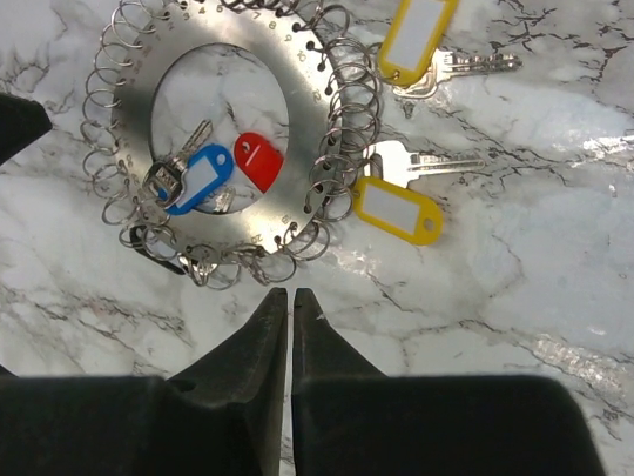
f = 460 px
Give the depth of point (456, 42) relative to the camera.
About 7.7 inches from the camera.
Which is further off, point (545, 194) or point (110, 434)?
I think point (545, 194).
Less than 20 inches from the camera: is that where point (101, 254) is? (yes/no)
yes
